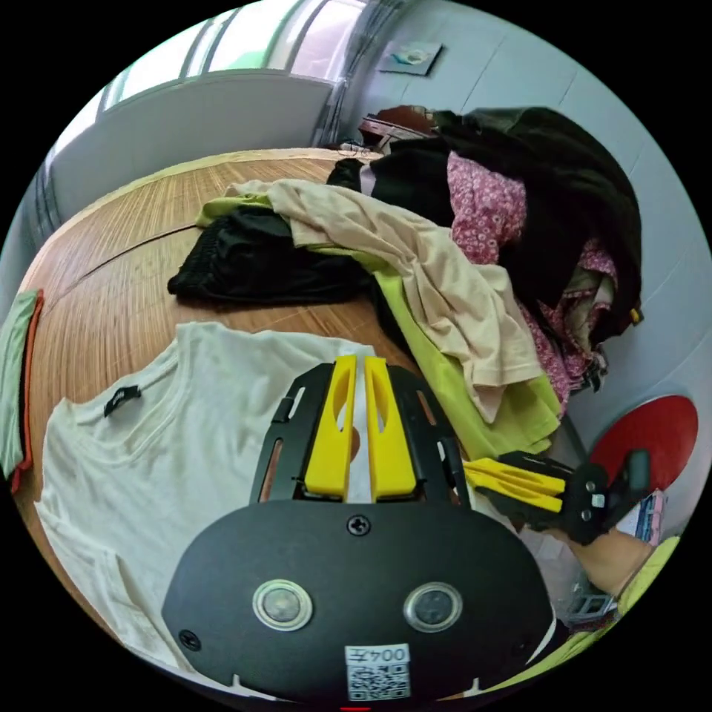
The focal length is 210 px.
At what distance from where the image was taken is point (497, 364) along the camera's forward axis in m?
0.240

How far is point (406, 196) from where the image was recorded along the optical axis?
391 millimetres

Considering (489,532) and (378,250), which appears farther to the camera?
(378,250)

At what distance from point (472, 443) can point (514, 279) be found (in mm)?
317

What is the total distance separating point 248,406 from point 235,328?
0.109 metres

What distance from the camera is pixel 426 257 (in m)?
0.306

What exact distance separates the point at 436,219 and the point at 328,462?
0.483 meters

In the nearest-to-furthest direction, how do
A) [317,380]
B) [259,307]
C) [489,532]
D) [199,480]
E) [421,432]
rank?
1. [489,532]
2. [421,432]
3. [317,380]
4. [199,480]
5. [259,307]

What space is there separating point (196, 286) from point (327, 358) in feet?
0.677

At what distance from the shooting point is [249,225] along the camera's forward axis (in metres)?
0.242

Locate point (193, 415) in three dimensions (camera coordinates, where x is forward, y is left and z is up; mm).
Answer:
(168, 166, -52)

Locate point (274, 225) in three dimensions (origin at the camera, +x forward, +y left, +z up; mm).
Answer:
(265, 131, 211)

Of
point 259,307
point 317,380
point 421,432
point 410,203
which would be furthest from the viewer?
point 410,203

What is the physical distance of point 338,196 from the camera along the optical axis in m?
0.298

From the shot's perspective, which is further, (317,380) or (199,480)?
(199,480)

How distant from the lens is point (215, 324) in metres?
0.208

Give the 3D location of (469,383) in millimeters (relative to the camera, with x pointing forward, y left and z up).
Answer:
(261, -149, -27)

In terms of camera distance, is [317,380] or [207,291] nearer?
[317,380]

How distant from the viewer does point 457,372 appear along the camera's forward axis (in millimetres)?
283

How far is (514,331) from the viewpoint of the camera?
250 mm

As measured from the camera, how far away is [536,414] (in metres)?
0.264

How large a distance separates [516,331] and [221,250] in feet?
1.428

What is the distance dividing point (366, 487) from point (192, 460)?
17.1cm
